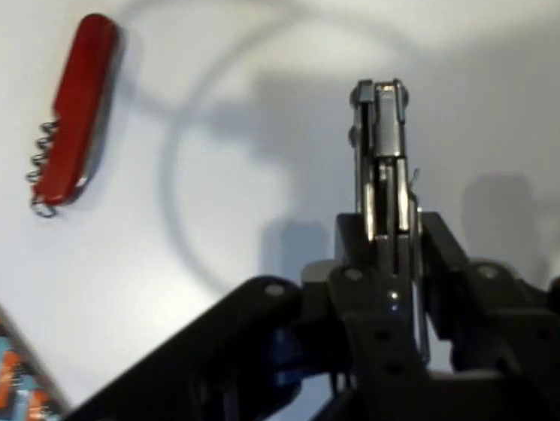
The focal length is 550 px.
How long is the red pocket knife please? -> ~0.099 metres
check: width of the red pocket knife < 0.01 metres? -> no
